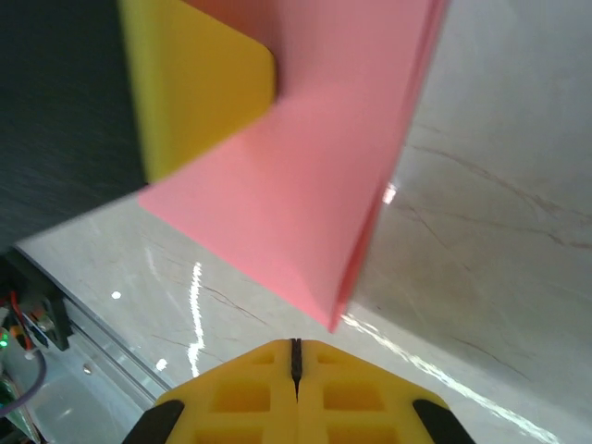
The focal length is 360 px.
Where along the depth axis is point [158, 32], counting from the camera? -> ~6.1 cm
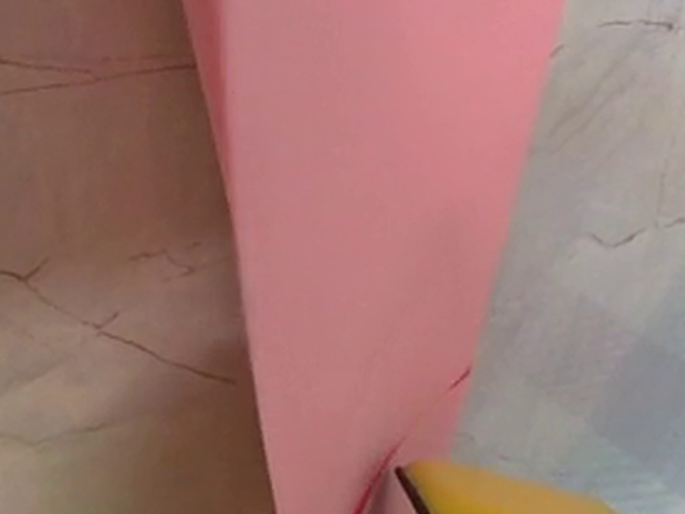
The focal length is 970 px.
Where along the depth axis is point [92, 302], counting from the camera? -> ~11.8 cm
